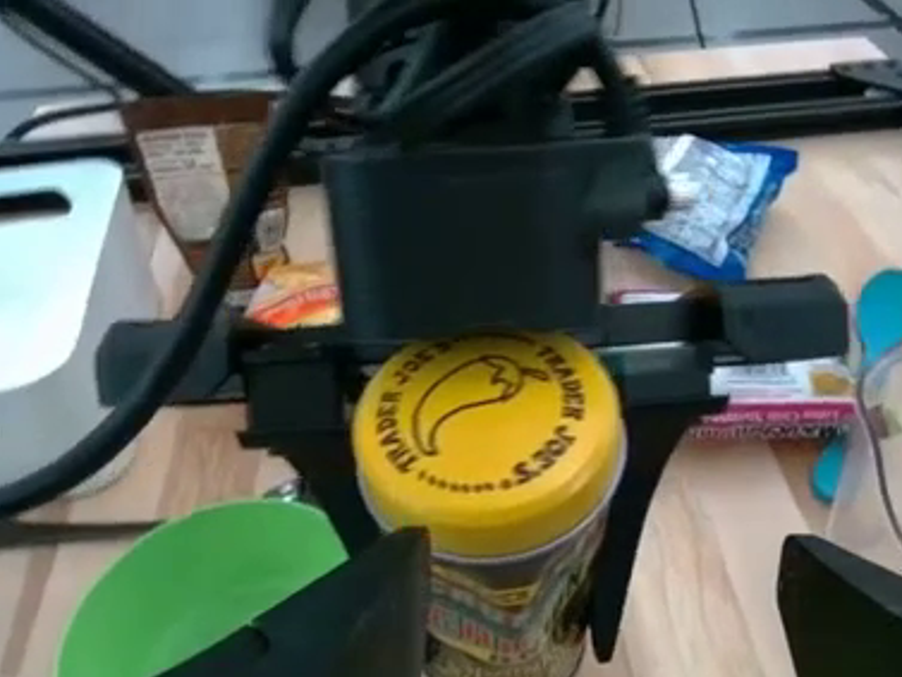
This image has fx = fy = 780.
If the green bowl seen at (230, 558) slid sideways at a constant speed, which way, left or right, would get it out of the photo later?
A) right
B) left
Answer: A)
Which way should the camera pan to push the green bowl seen at (230, 558) out of the frame as quickly as possible: right or left?
A) left
B) right
Answer: B)
